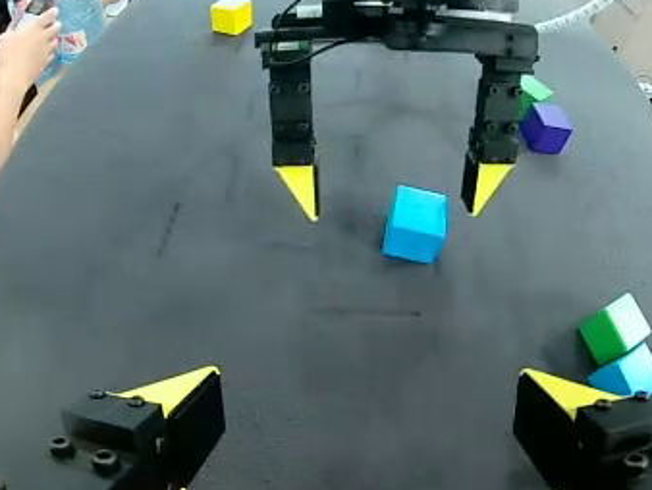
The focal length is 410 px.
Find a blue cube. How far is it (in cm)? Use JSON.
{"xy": [415, 232], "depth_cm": 21.9}
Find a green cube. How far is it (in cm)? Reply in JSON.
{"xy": [612, 332], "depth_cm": 20.3}
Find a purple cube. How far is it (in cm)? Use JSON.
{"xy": [544, 126], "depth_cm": 29.6}
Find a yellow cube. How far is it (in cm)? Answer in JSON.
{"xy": [230, 14], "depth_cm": 34.3}
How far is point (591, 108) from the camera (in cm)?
38.1
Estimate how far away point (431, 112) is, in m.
0.326
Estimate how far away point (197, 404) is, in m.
0.089
